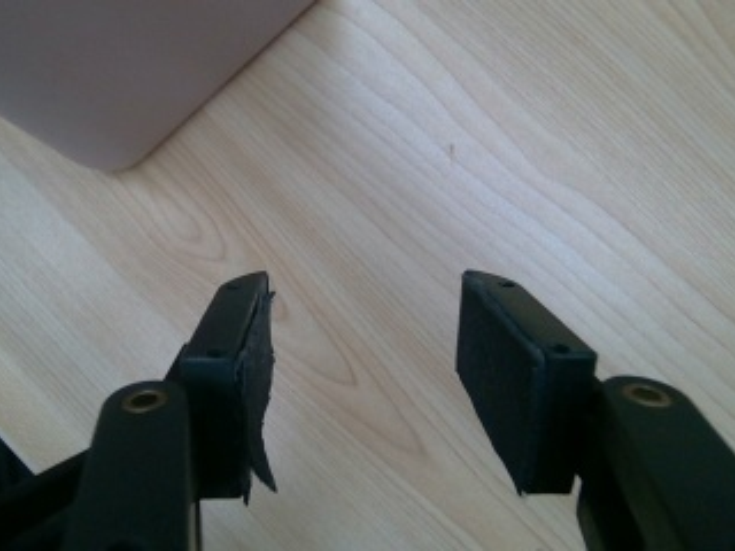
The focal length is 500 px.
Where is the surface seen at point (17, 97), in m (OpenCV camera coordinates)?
(-0.101, -0.052, 0.135)

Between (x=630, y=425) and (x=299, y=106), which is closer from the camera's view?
(x=630, y=425)

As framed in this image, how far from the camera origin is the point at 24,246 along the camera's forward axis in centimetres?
20.3

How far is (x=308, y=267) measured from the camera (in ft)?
0.697

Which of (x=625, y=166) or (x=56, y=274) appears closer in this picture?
(x=56, y=274)

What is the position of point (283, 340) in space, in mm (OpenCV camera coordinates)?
(-36, 28, 209)

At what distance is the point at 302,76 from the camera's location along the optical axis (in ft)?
0.721

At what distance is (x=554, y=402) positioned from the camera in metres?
0.075

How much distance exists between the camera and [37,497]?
0.059 meters

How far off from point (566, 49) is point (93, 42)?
7.68 inches

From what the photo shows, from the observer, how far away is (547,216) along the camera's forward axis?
22.3 cm

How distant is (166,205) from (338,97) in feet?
0.293

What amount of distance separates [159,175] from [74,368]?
0.090m

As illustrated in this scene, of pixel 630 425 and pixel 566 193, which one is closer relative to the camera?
pixel 630 425

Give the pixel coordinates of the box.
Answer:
[86, 70]

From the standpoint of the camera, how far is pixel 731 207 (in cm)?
23.0

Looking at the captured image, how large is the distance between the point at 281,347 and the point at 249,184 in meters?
0.072

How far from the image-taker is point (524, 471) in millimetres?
79
